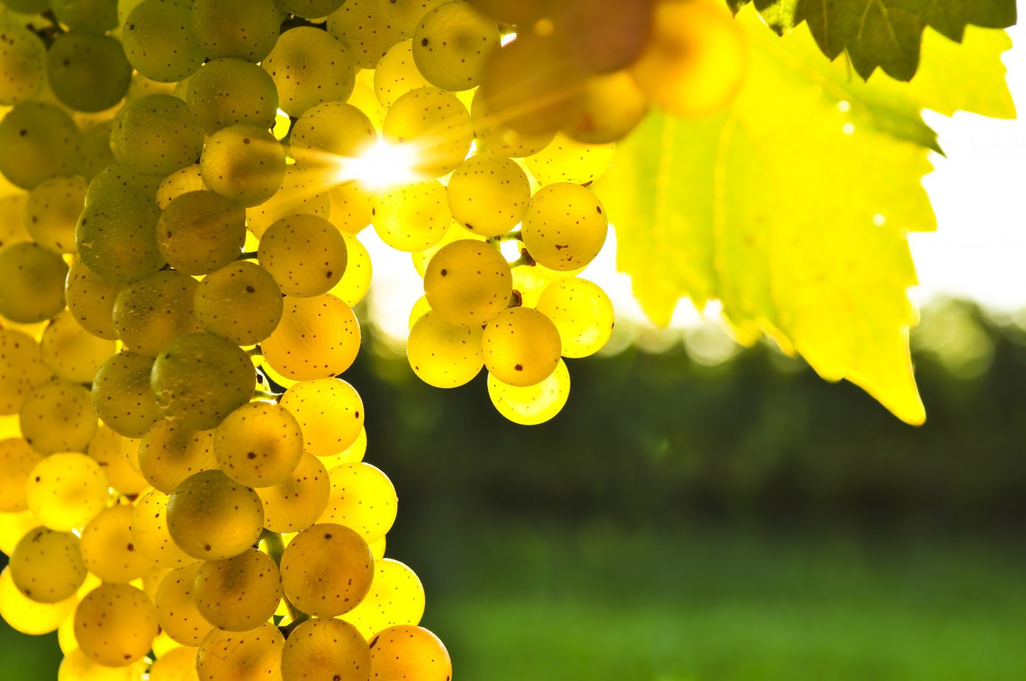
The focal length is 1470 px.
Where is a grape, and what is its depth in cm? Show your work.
Location: (201, 380)
Edges: (153, 391), (253, 367)
Apparent size = sqrt((253 - 153)^2 + (391 - 367)^2) = 103 px
True size: about 1.4 cm
Distance from the camera = focal length * true size / apparent size = 1470 * 1.4 / 103 = 20.0 cm
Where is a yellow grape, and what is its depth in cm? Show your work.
Location: (326, 569)
Edges: (296, 607), (356, 533)
Apparent size = sqrt((356 - 296)^2 + (607 - 533)^2) = 95 px
True size: about 1.4 cm
Distance from the camera = focal length * true size / apparent size = 1470 * 1.4 / 95 = 21.7 cm
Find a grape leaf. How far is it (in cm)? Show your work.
Location: (798, 204)
Edges: (644, 308), (1008, 47)
Apparent size = sqrt((1008 - 644)^2 + (308 - 47)^2) = 448 px
True size: about 7.8 cm
Distance from the camera = focal length * true size / apparent size = 1470 * 7.8 / 448 = 25.6 cm
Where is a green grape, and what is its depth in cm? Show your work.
Location: (313, 338)
Edges: (267, 362), (355, 316)
Apparent size = sqrt((355 - 267)^2 + (362 - 316)^2) = 99 px
True size: about 1.5 cm
Distance from the camera = focal length * true size / apparent size = 1470 * 1.5 / 99 = 22.3 cm
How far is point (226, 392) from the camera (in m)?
0.21
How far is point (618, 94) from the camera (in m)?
0.17
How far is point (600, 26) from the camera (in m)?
0.16
